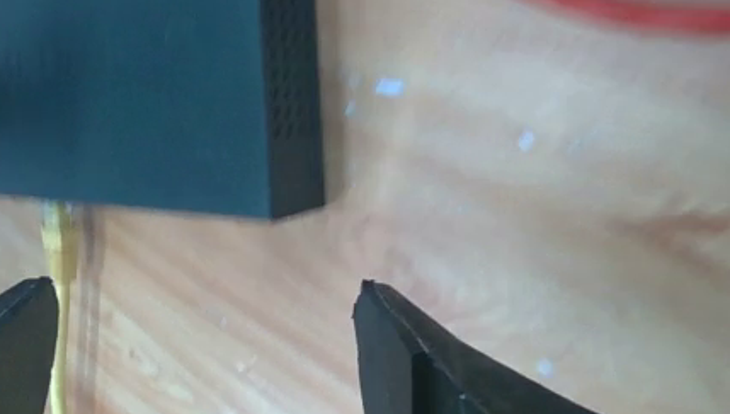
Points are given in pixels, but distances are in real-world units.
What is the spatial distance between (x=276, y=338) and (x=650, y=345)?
0.353ft

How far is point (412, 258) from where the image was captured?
0.200 metres

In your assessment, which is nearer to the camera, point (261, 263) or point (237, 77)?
point (237, 77)

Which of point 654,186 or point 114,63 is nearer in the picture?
point 654,186

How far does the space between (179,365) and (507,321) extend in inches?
5.02

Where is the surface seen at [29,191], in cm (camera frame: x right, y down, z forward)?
(-12.3, -0.6, 25.2)

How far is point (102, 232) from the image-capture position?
0.273 meters

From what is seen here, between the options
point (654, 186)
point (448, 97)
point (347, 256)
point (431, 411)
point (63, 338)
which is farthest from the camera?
point (63, 338)

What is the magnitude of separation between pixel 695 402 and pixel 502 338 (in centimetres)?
4.2

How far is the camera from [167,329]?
0.855 feet

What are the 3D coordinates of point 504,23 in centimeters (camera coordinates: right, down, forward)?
(3.1, -4.2, 17.7)

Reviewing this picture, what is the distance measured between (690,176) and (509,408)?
9.4cm

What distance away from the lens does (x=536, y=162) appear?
0.178 metres

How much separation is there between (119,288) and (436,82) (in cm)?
15.4

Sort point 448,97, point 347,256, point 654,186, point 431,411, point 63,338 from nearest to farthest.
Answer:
point 431,411
point 654,186
point 448,97
point 347,256
point 63,338

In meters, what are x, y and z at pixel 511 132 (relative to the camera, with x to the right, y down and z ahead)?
(0.033, -0.017, 0.180)

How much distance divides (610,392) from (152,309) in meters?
0.158

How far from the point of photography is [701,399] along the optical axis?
0.549 ft

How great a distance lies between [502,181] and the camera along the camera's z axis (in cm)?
18.3

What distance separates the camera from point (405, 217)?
0.199 metres

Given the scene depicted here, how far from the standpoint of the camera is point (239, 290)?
9.31 inches

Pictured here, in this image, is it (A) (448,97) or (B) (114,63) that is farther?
(B) (114,63)

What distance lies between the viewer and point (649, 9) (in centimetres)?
15.8
